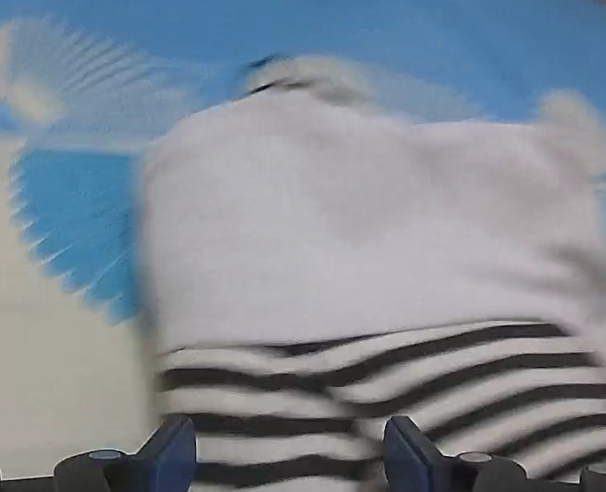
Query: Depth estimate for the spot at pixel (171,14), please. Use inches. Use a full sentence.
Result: The camera sees the spot at pixel (171,14) at a depth of 20.8 in.
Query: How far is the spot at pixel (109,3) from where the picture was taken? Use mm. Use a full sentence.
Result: The camera sees the spot at pixel (109,3) at a depth of 515 mm.
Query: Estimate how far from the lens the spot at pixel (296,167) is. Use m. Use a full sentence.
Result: In camera coordinates, the spot at pixel (296,167) has a depth of 0.271 m.
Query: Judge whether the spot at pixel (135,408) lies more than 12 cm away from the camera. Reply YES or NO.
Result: YES.
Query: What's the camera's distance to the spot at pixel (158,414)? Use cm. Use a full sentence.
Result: Along the camera's viewing axis, the spot at pixel (158,414) is 25.8 cm out.
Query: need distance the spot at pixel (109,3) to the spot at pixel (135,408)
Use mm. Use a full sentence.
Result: distance from the spot at pixel (109,3) to the spot at pixel (135,408) is roughly 415 mm
